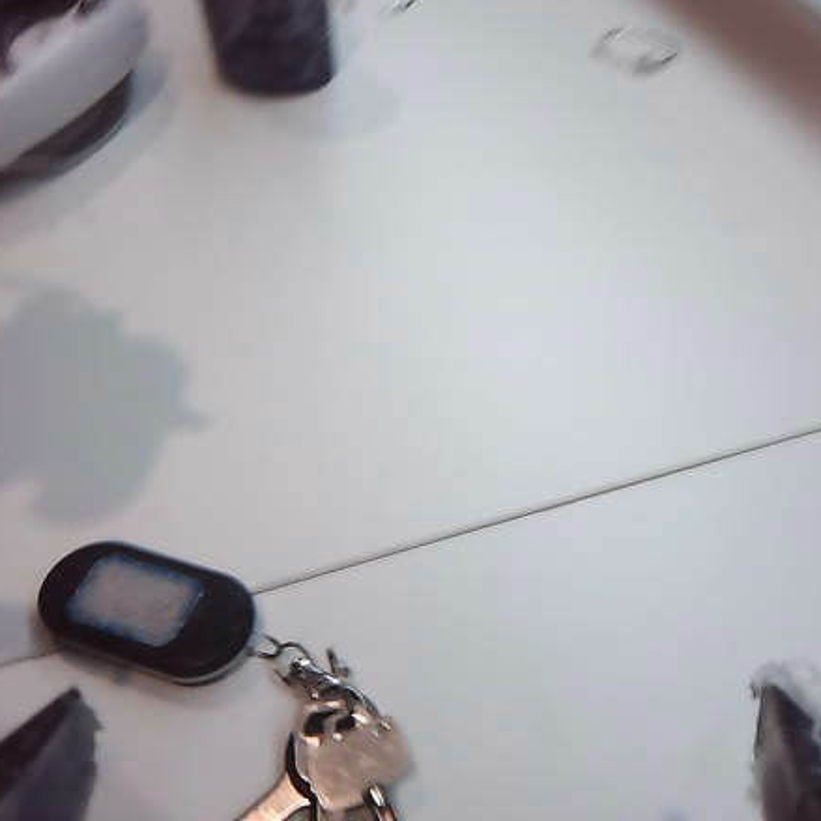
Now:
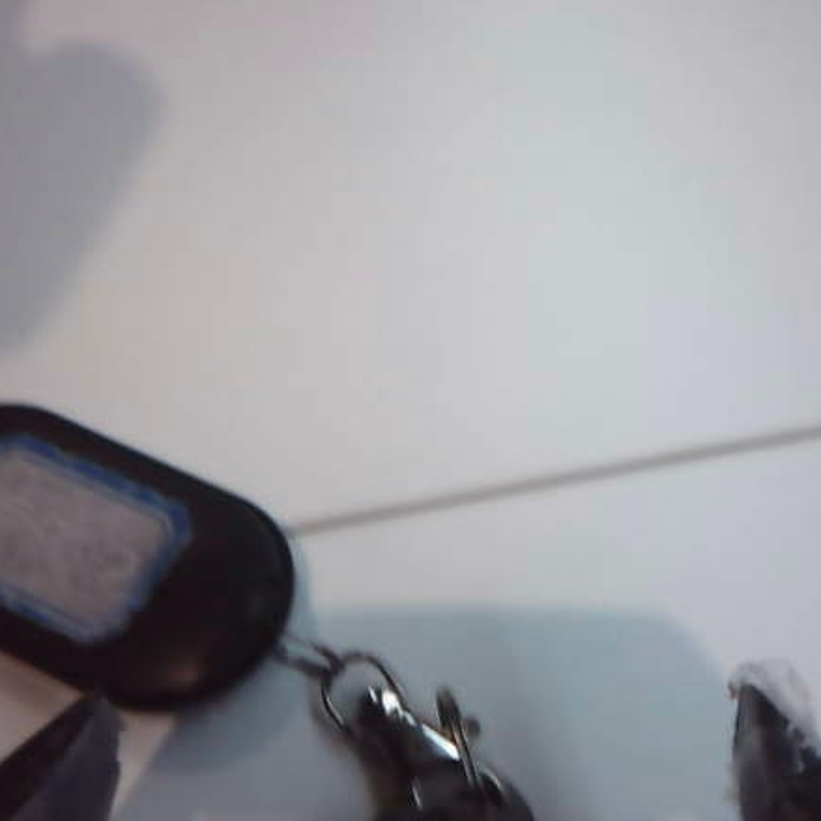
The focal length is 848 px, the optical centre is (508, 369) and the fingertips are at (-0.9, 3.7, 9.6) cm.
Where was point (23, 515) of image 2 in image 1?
[120, 591]
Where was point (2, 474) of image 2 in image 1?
[108, 574]
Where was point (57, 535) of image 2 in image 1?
[137, 599]
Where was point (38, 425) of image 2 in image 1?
[121, 550]
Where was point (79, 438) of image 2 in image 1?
[141, 554]
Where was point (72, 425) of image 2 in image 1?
[136, 548]
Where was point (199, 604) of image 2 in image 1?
[209, 624]
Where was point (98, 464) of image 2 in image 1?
[154, 565]
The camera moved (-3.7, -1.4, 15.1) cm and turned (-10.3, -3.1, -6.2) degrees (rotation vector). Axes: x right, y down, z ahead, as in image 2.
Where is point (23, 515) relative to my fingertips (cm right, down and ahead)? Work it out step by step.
In image 1: (120, 591)
Lens distortion: small
With the camera's turn undone = (120, 591) rotated by (10.3, 3.1, 6.2) degrees = (171, 393)
Parallax in x = 171 - 23 = 148 px
Pixels from centre = 171 - 508 = -337 px
Depth = (focal length * move right - pixels from centre * move ahead) / parallax = (848 * (-3.7) - (-337) * 15.1) / 148 = (-3137.6 - (-5088.7)) / 148 = 1951.1 / 148 = 13.2 cm
Right of the camera = (x - centre x) * depth / focal length = (23 - 508) * 13.2 / 848 = -7.5 cm
Down from the camera = (y - centre y) * depth / focal length = (515 - 369) * 13.2 / 848 = 2.3 cm
From the fingertips = (right, down, depth) - fingertips = (-7.5, 2.3, 13.2) - (-0.9, 3.7, 9.6) = (-6.6, -1.4, 3.6) cm
Would closing now pinch that exact spot? no
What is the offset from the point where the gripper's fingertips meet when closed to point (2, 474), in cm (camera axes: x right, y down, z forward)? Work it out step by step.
In image 1: (108, 574)
Lens distortion: small
With the camera's turn undone = (108, 574) rotated by (10.3, 3.1, 6.2) degrees = (160, 376)
Parallax in x = 160 - 2 = 158 px
Pixels from centre = 160 - 508 = -348 px
Depth = (focal length * move right - pixels from centre * move ahead) / parallax = (848 * (-3.7) - (-348) * 15.1) / 158 = (-3137.6 - (-5254.8)) / 158 = 2117.2 / 158 = 13.4 cm
Right of the camera = (x - centre x) * depth / focal length = (2 - 508) * 13.4 / 848 = -8.0 cm
Down from the camera = (y - centre y) * depth / focal length = (474 - 369) * 13.4 / 848 = 1.7 cm
From the fingertips = (right, down, depth) - fingertips = (-8.0, 1.7, 13.4) - (-0.9, 3.7, 9.6) = (-7.1, -2.0, 3.8) cm
Would closing now pinch that exact spot? no
